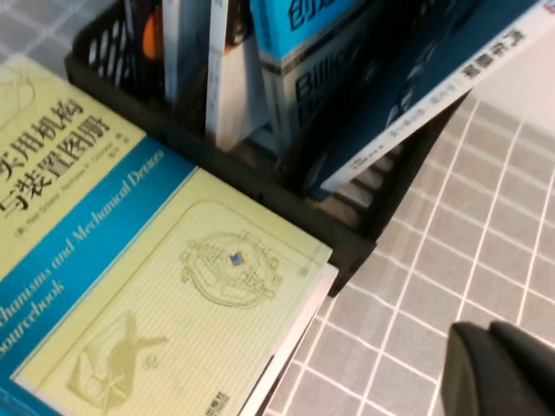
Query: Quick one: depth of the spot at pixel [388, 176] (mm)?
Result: 455 mm
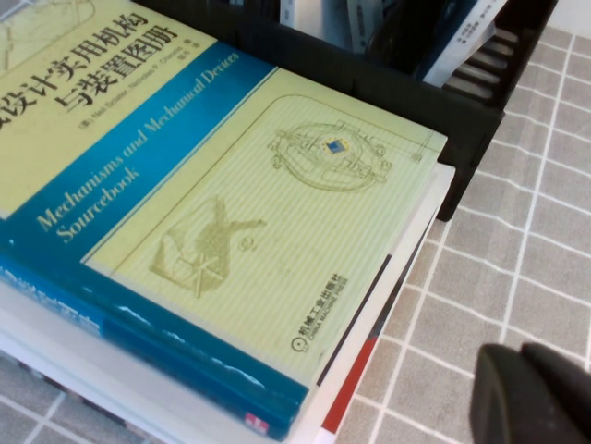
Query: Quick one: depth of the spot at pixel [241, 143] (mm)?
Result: 291 mm
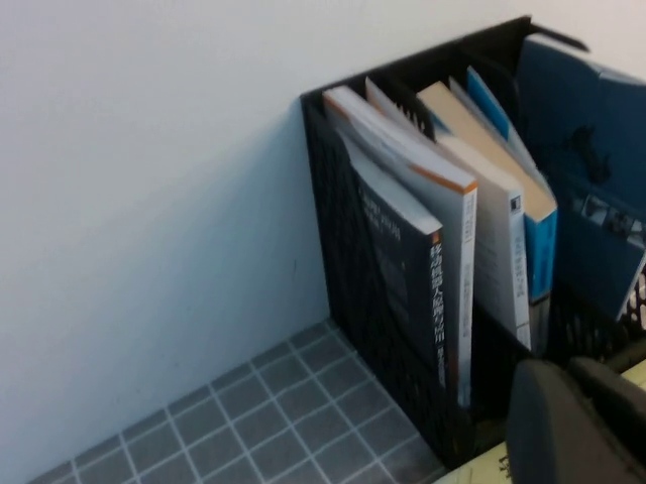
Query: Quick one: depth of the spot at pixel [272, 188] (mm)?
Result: 581 mm
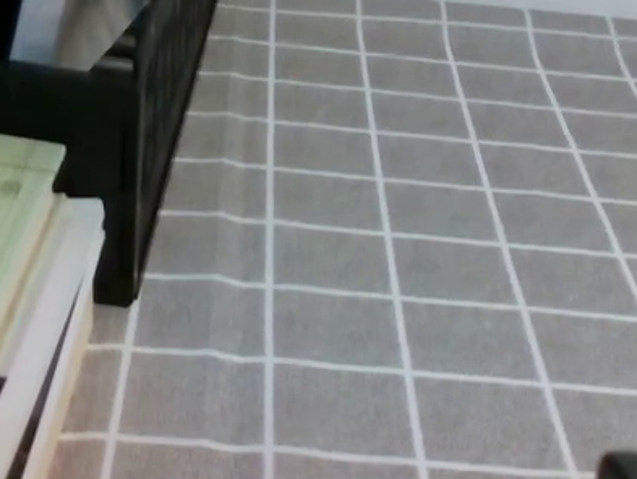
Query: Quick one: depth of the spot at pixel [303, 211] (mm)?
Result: 390 mm
